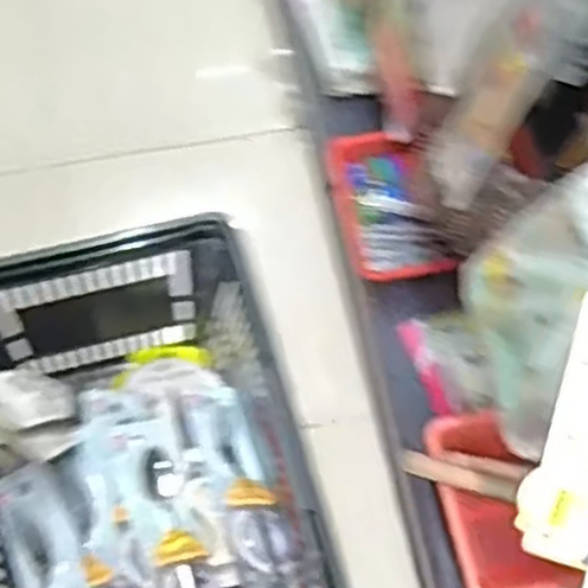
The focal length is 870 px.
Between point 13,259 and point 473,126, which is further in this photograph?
point 473,126

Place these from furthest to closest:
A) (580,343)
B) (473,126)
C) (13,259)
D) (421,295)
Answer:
(421,295) → (473,126) → (13,259) → (580,343)

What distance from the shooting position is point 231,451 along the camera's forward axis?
93.6 centimetres

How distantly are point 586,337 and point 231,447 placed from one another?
0.531 meters

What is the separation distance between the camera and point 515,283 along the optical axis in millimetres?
949

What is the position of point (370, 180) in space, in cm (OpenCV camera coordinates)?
(12.7, -19.0, 146.2)

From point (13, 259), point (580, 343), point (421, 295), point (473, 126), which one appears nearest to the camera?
point (580, 343)

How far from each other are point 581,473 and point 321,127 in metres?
1.302

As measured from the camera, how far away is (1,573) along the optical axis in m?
0.786

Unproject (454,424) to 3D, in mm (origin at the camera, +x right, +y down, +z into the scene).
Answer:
(244, 200, 1348)

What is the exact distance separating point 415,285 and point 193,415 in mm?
596

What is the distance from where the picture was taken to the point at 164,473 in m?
0.867

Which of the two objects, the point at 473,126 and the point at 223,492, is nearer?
the point at 223,492

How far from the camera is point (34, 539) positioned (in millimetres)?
821

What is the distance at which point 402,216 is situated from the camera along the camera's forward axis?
1.460 meters

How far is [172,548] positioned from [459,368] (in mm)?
710

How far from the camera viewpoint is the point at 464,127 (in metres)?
1.090

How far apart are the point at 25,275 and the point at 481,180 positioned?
0.548 meters

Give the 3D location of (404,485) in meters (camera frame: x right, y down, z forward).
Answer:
(0.185, 0.321, 1.476)

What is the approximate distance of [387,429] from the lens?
148.2 centimetres

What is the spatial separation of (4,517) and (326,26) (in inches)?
43.38

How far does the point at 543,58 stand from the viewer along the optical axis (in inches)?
35.78

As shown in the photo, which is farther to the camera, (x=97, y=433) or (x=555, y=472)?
(x=97, y=433)
